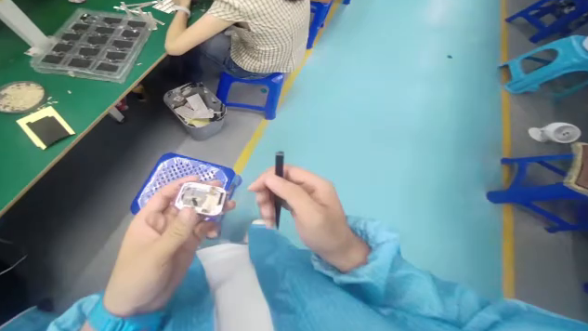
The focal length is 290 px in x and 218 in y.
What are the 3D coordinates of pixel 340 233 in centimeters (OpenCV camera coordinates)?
(3.9, 7.5, 30.3)

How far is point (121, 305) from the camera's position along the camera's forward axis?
0.905ft

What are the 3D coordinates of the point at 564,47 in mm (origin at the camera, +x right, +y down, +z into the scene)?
(1568, -912, 1727)

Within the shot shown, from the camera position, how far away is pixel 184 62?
4.081ft

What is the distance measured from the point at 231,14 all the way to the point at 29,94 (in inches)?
23.18

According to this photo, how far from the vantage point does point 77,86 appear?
25.61 inches

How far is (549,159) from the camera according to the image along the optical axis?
1864 millimetres

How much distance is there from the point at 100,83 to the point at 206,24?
14.00 inches

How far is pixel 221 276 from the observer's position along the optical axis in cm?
39.8

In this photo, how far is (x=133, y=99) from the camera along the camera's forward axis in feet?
4.46

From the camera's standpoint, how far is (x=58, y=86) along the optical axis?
25.42 inches

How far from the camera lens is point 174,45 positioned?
2.246 feet

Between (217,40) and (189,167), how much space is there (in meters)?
0.64

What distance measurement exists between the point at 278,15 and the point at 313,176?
665 millimetres

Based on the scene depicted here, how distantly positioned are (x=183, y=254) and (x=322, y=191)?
163 millimetres

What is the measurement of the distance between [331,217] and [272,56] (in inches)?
31.35

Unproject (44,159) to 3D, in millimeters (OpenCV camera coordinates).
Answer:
(-574, -10, 614)

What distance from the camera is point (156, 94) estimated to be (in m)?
1.34
